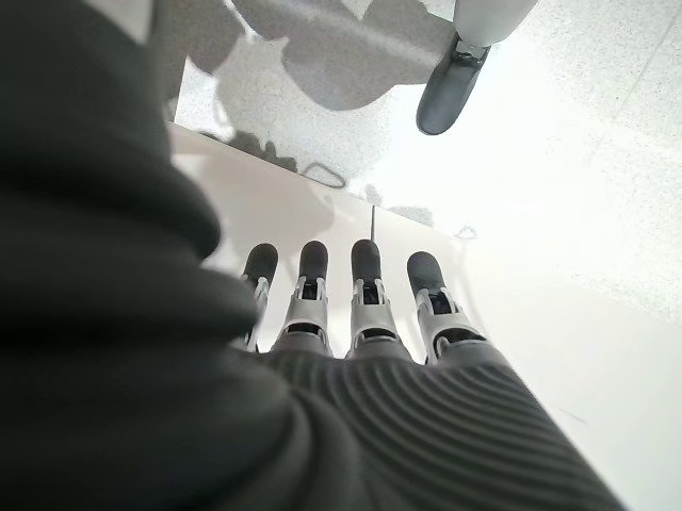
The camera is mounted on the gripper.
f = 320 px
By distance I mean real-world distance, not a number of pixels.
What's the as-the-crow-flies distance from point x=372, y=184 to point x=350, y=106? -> about 0.133m
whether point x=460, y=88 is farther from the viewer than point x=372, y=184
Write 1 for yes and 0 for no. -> 0
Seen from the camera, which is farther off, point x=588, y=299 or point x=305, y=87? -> point x=305, y=87
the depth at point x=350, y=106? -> about 0.527m
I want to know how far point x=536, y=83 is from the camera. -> about 0.480m
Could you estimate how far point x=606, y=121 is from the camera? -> about 0.482m
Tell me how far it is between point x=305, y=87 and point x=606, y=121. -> about 0.468m
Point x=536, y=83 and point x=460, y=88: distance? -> about 0.131m
